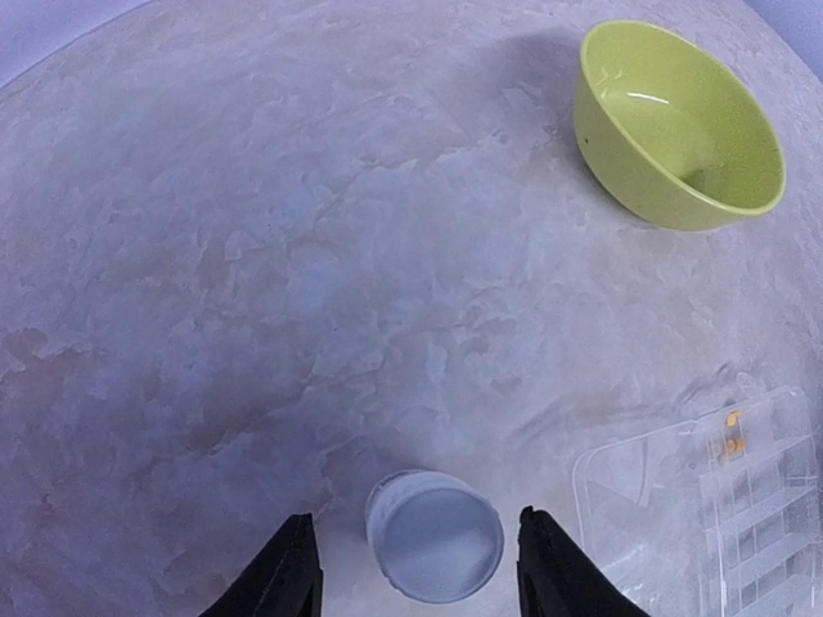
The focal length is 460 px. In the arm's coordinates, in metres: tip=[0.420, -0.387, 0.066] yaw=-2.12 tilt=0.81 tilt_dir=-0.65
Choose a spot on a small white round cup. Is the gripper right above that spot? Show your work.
Small white round cup: pixel (432, 530)
Going straight down, the gripper lands at: (418, 533)
Gap right in the picture ~ 0.001 m
Gap up in the picture ~ 0.002 m
Picture right, in the arm's axes = (cos(yaw), sin(yaw)) = (cos(-2.12), sin(-2.12)) = (-0.522, -0.853)
Picture up, in the arm's axes = (-sin(yaw), cos(yaw)) = (0.853, -0.522)
Move = gap right * picture right + gap up * picture up = 0.001 * (-0.522, -0.853) + 0.002 * (0.853, -0.522) = (0.001, -0.002) m
Goal = tip + move = (0.420, -0.387) + (0.001, -0.002) = (0.421, -0.389) m
Distance to move = sqrt(0.001**2 + (-0.002)**2) = 0.002 m
Lined up (within 0.02 m)? 0.002 < 0.02, so yes
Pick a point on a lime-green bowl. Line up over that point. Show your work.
Lime-green bowl: pixel (675, 138)
Going straight down, the gripper lands at: (418, 533)
Gap right in the picture ~ 0.144 m
Gap up in the picture ~ 0.167 m
Picture right, in the arm's axes = (cos(yaw), sin(yaw)) = (cos(-2.12), sin(-2.12)) = (-0.522, -0.853)
Picture up, in the arm's axes = (-sin(yaw), cos(yaw)) = (0.853, -0.522)
Move = gap right * picture right + gap up * picture up = 0.144 * (-0.522, -0.853) + 0.167 * (0.853, -0.522) = (0.067, -0.210) m
Goal = tip + move = (0.420, -0.387) + (0.067, -0.210) = (0.487, -0.597) m
Distance to move = sqrt(0.067**2 + (-0.210)**2) = 0.220 m
Lined up before moving (within 0.02 m)? 0.220 >= 0.02, so no
